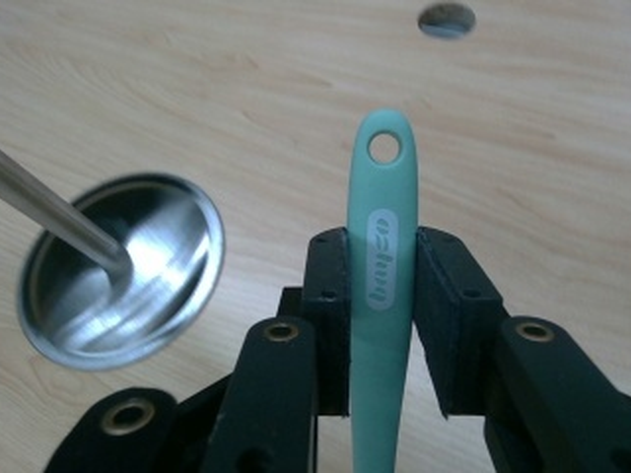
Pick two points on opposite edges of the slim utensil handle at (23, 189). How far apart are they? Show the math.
Physical span ≈ 1.8 cm
Endpoints: (12, 205), (33, 177)
Span in the image = √((33 − 12)² + (205 − 177)²) = 35 px
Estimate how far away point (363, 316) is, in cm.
10.2
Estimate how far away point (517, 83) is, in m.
0.331
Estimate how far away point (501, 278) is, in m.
0.261
